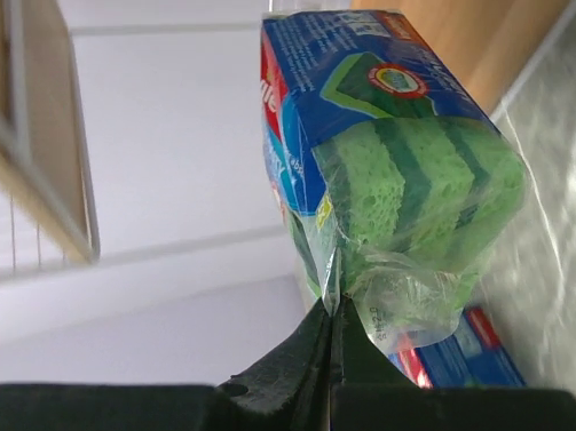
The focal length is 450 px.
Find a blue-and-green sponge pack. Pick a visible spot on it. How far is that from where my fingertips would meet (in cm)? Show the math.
Where the fingertips would meet: pixel (335, 309), depth ≈ 14.9 cm
Blue-and-green sponge pack: pixel (396, 181), depth ≈ 11.7 cm
Ahead = object depth − fingertip depth = 11.7 − 14.9 = -3.2 cm
Right of the fingertips ≈ 1.7 cm
Down from the fingertips ≈ -3.7 cm
Distance = √(ahead² + right² + down²) = √((-3.2)² + 1.7² + (-3.7)²) = 5.2 cm
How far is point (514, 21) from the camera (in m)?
0.219
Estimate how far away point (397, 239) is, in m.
0.129
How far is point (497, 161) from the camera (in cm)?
12.8
